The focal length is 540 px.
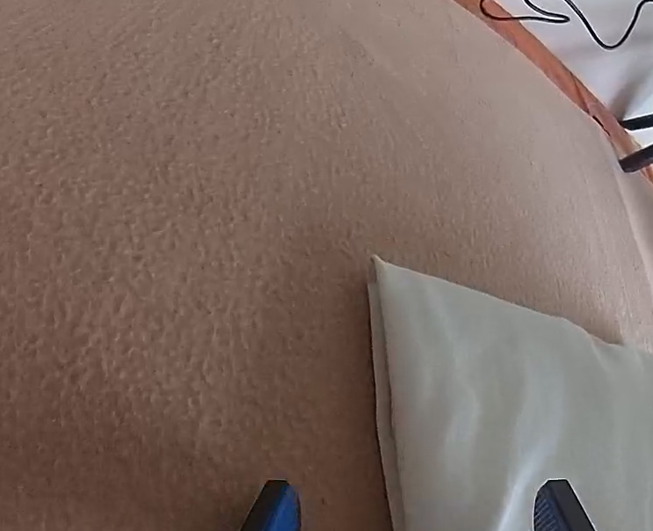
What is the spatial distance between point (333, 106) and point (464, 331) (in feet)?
0.33

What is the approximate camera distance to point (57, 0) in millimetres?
153

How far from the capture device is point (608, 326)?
0.859 feet

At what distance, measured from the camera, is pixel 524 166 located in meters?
0.28

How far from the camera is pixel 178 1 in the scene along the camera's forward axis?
0.18 m

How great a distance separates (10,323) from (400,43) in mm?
230

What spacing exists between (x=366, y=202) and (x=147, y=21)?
0.10 metres

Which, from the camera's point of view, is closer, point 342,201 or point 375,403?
point 375,403

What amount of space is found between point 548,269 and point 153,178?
18.7 centimetres

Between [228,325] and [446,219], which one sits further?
[446,219]

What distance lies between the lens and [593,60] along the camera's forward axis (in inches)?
18.55

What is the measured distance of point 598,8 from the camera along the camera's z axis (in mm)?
420

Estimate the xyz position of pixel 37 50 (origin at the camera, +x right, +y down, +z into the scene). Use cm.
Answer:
(-9.0, -6.8, 14.0)

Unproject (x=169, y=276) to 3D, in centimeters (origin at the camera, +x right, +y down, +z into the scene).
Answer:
(-4.0, 0.2, 13.3)

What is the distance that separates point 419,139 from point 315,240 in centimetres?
8.9

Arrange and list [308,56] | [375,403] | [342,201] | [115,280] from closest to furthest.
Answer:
1. [115,280]
2. [375,403]
3. [342,201]
4. [308,56]

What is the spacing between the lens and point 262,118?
17.9cm

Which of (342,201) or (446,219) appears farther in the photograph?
(446,219)

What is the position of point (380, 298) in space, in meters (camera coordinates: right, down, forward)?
(0.016, 0.010, 0.158)

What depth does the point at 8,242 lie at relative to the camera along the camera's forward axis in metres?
0.11

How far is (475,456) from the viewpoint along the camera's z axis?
0.14 meters

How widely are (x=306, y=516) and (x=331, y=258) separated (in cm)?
7.8

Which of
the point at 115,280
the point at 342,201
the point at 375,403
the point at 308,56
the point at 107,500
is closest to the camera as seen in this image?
the point at 107,500
